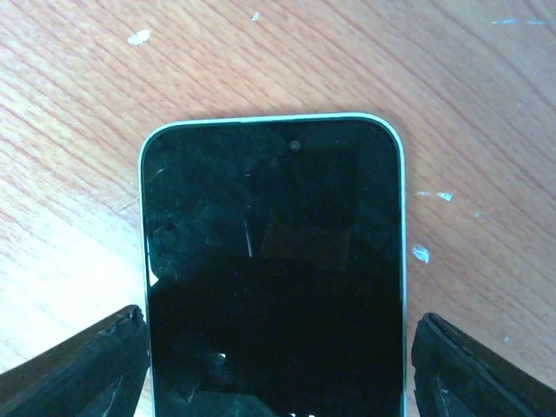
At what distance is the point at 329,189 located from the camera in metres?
0.092

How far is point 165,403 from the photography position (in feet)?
0.320

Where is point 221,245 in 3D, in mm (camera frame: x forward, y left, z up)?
(94, 16, -11)

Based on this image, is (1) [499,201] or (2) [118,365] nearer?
(2) [118,365]

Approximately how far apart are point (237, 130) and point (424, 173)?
0.182 feet

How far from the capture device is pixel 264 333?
0.095 m

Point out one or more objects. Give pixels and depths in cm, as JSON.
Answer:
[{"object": "phone", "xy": [274, 261], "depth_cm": 9.4}]

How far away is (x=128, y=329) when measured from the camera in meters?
0.082

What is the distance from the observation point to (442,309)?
10.2 cm

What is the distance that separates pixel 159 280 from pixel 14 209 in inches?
1.93

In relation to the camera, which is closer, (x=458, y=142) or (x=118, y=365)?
(x=118, y=365)

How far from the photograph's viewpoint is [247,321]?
0.095 meters

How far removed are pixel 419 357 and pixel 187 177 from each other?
3.13 inches

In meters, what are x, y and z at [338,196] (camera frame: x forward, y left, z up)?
(0.093, -0.016, 0.003)

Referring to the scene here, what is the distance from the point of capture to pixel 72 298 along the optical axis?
101mm

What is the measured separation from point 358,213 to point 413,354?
1.69 inches

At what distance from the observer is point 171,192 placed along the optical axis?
0.094m
